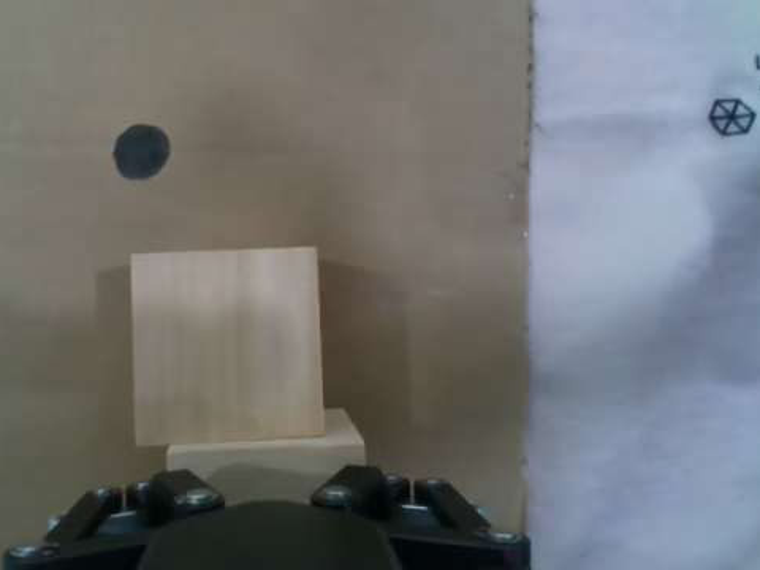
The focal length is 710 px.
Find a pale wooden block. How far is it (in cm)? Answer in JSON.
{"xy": [224, 303], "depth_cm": 19.2}
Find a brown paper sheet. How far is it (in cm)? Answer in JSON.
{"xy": [336, 105], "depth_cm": 28.9}
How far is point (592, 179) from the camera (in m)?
0.30
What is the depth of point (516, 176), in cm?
29.3
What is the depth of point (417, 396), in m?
0.29
